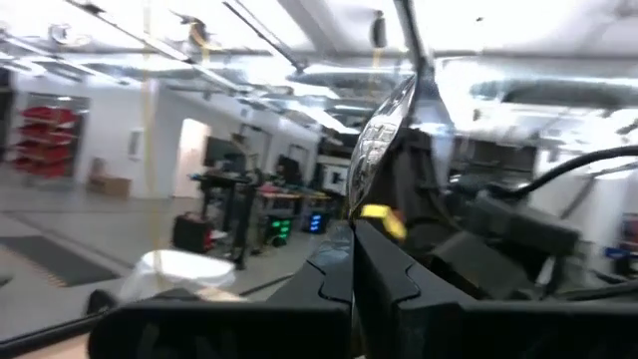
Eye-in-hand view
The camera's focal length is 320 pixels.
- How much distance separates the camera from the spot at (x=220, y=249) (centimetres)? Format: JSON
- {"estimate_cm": 378.5}
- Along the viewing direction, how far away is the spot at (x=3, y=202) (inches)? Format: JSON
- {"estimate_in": 153.9}
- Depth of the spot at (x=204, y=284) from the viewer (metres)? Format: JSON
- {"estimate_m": 1.480}
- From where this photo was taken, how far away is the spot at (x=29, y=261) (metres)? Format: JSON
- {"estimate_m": 2.595}
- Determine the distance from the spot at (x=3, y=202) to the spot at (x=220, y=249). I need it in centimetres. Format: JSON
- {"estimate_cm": 275.9}
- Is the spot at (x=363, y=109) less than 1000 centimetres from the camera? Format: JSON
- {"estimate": true}
